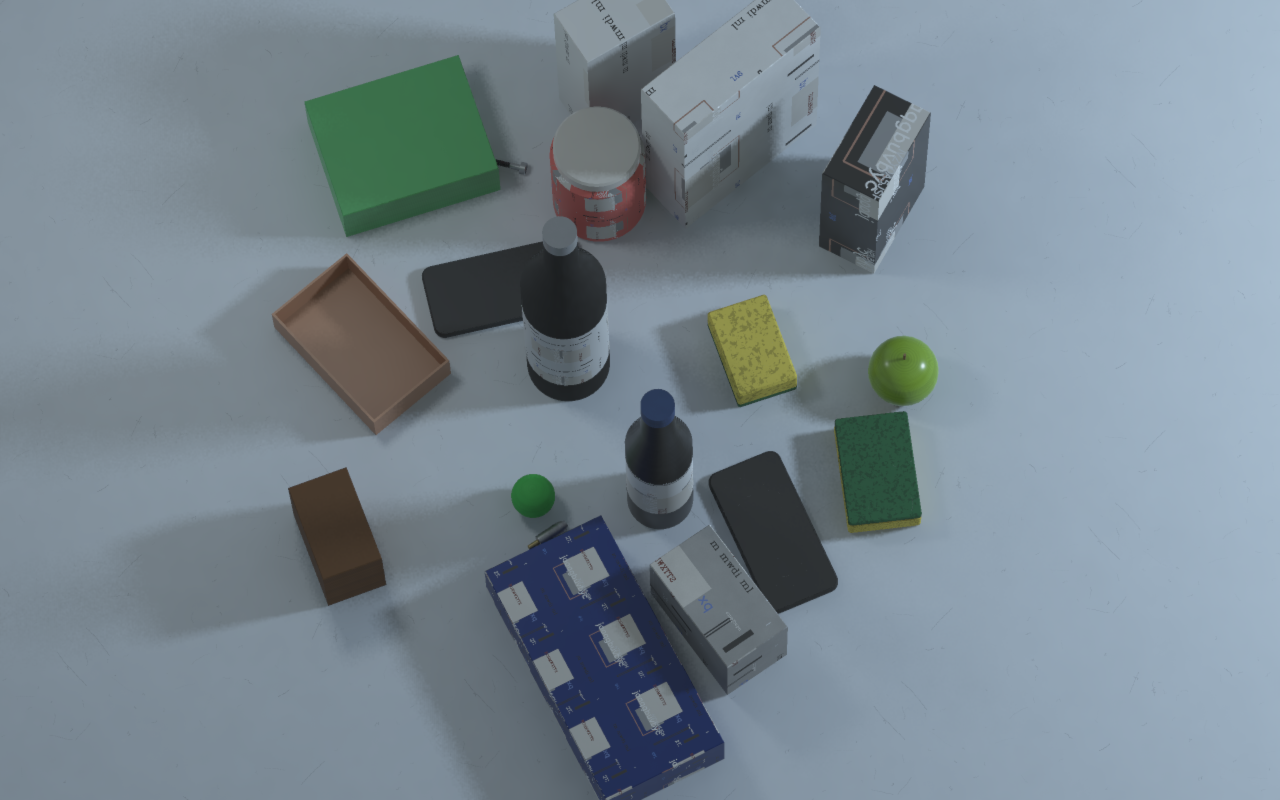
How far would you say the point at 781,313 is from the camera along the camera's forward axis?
4.87m

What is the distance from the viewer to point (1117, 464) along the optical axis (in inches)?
189.25

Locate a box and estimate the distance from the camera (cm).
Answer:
[874, 179], 473.2 cm

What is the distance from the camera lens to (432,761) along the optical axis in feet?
15.46

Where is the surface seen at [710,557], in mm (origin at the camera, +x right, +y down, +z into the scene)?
(62, 139, 4697)

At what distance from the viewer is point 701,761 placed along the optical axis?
4.68 m

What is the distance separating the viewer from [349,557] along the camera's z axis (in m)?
4.71

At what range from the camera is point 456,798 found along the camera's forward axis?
15.418 feet

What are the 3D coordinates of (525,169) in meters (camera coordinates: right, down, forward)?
(-0.106, -0.213, 4.911)

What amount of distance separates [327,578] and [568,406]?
0.29m

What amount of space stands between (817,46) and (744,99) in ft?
0.29

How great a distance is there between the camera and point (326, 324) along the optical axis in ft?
15.96

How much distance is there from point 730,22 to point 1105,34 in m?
0.42

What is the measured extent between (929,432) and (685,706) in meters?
0.36

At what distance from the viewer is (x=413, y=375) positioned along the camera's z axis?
4845 mm
